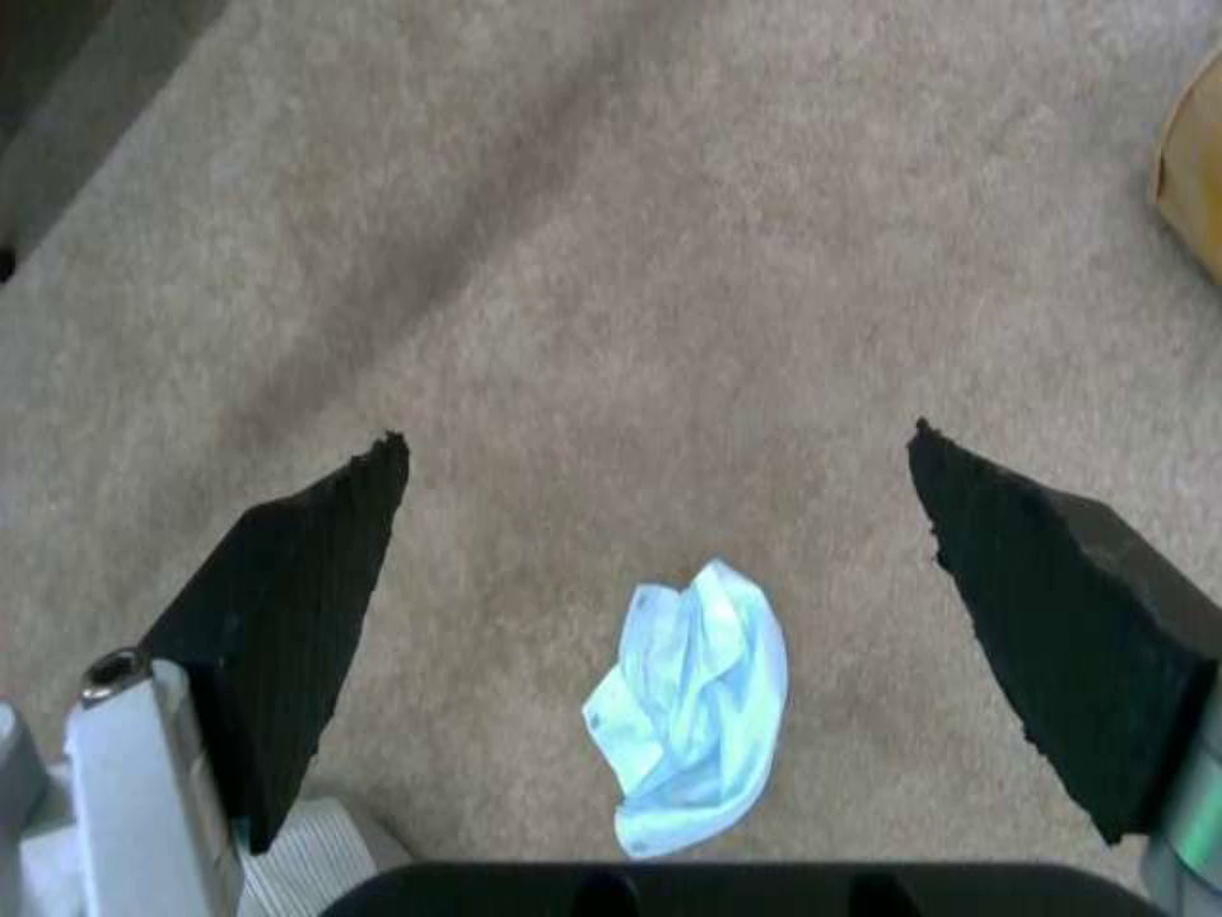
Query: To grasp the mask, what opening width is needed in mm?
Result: 113 mm.
